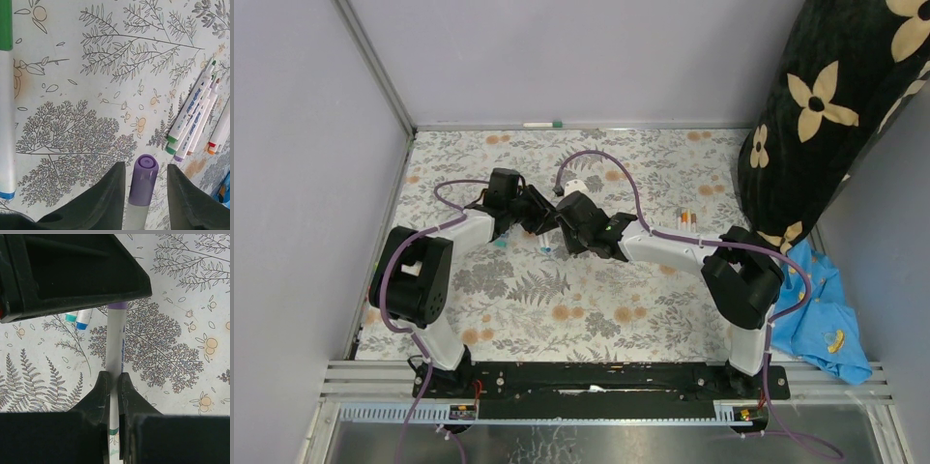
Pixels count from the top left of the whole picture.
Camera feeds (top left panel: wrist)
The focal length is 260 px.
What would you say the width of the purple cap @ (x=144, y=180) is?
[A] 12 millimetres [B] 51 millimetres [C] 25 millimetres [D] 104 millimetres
A

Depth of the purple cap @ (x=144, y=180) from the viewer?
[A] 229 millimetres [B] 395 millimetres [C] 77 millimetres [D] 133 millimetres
D

